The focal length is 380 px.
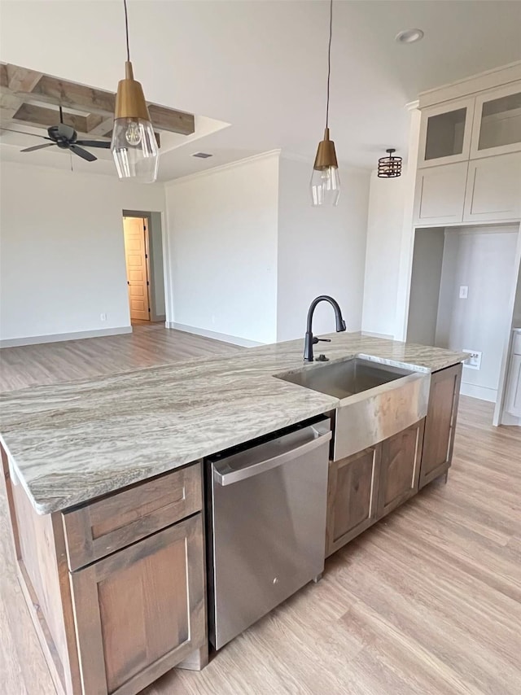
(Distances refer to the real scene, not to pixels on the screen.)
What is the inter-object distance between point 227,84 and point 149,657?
3.85m

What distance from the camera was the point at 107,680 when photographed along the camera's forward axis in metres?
1.13

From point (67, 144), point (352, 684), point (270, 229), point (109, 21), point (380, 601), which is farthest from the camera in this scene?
point (270, 229)

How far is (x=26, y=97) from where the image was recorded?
12.5 ft

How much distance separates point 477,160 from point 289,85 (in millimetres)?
1713

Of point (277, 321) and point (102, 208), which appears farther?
point (102, 208)

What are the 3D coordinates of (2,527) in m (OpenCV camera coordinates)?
(-1.46, 1.02, 2.17)

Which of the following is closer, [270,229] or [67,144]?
[67,144]

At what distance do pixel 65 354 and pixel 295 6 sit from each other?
5.24 m

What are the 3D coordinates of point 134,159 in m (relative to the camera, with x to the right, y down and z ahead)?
(-0.52, -0.77, 1.58)

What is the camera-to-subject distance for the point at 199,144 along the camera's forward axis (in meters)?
4.95

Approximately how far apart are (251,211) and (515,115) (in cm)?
353

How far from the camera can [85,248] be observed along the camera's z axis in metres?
6.83

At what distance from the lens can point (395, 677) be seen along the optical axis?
4.49ft

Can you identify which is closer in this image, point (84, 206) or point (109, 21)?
point (109, 21)

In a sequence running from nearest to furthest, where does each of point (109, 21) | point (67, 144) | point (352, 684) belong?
point (352, 684), point (109, 21), point (67, 144)

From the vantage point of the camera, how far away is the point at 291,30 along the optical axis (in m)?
2.54

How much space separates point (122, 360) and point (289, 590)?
4.45 metres

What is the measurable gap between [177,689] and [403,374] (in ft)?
5.67

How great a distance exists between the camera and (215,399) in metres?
1.55

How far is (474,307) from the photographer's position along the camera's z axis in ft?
13.4

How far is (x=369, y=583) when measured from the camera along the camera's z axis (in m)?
1.78

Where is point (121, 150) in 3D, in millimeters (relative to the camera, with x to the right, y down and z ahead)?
(-554, -787, 1533)
